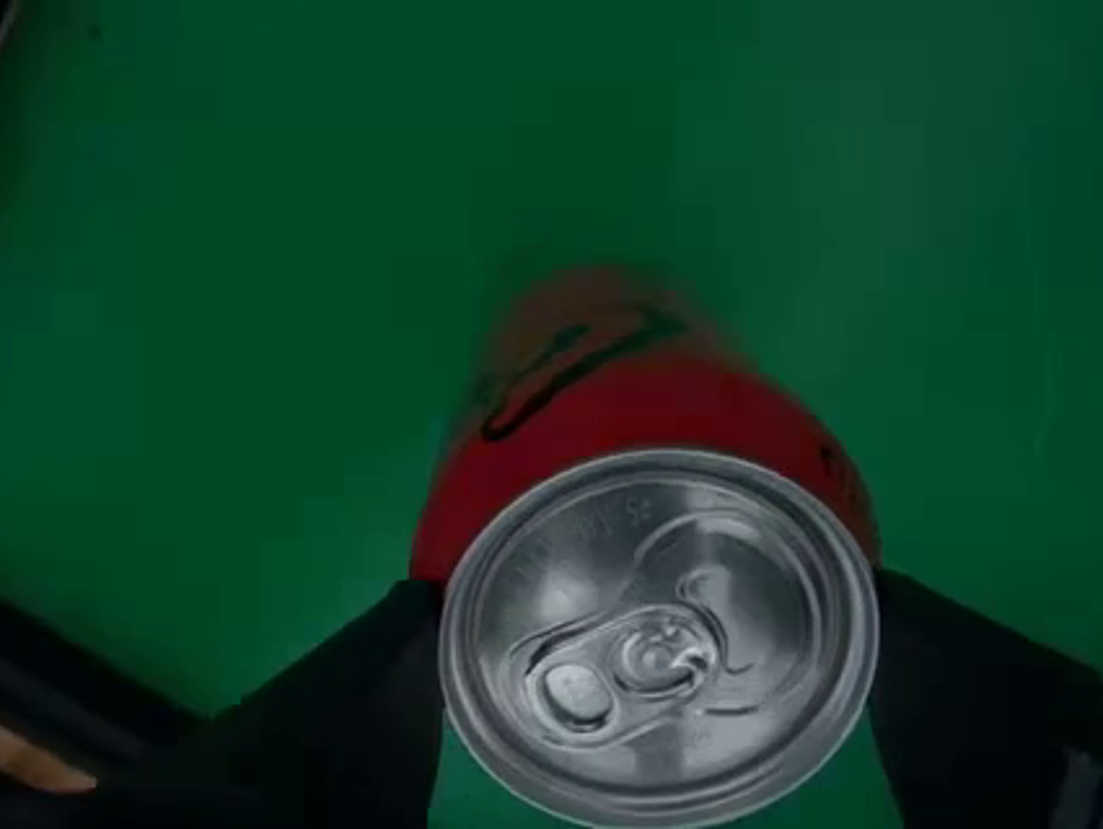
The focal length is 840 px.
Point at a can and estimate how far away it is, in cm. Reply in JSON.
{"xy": [646, 540], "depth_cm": 9.7}
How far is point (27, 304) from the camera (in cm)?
21.0
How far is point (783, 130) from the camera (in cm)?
19.8
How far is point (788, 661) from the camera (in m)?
0.100
